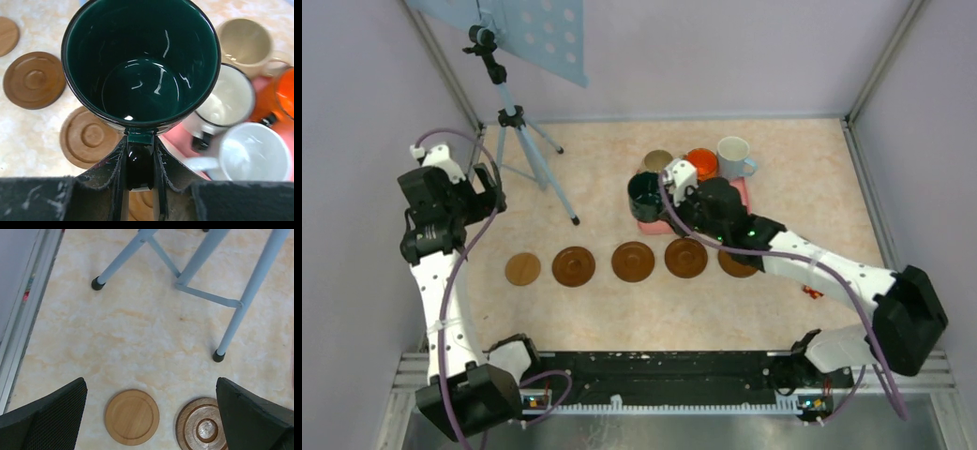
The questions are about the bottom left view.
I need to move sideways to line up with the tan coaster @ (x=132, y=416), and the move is 0.03 metres left.
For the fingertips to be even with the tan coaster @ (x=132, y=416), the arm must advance 0.08 metres.
